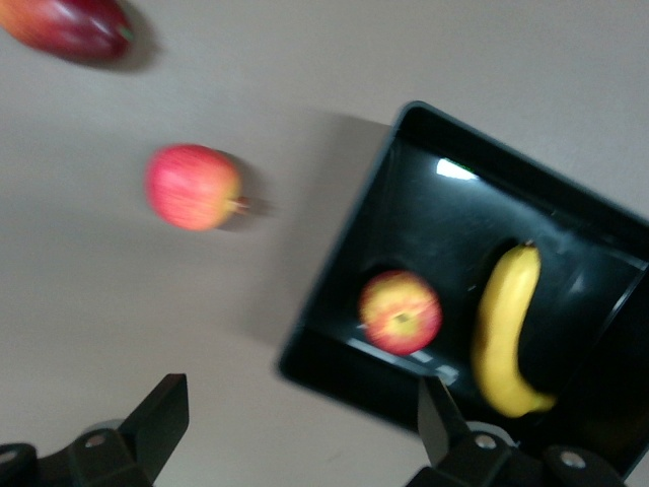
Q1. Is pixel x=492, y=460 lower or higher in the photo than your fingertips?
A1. In the photo, pixel x=492, y=460 appears lower than the fingertips.

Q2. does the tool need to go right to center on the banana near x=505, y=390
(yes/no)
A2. Yes.

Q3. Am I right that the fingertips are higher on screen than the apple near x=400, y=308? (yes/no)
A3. No.

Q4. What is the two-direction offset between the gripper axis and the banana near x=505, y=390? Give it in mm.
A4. The gripper should go 189 mm right and 100 mm down.

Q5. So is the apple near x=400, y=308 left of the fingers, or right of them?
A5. Right.

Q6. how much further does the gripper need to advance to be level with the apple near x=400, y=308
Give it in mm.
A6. Roughly 178 mm ahead of the tips.

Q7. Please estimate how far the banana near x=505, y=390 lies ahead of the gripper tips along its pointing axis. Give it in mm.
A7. Still 221 mm.

